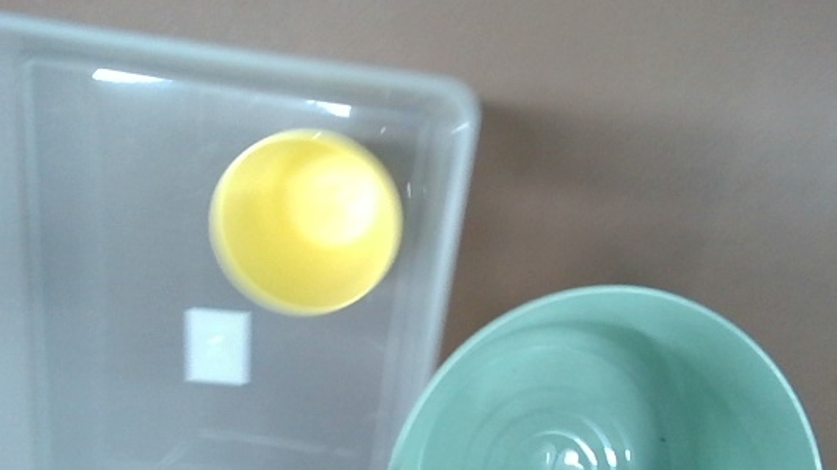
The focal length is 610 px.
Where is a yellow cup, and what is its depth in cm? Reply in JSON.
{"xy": [306, 221], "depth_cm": 33.4}
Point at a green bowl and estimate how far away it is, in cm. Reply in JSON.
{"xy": [612, 458], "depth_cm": 20.5}
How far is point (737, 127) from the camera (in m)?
0.33
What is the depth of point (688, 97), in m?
0.32
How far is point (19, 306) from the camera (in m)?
0.34
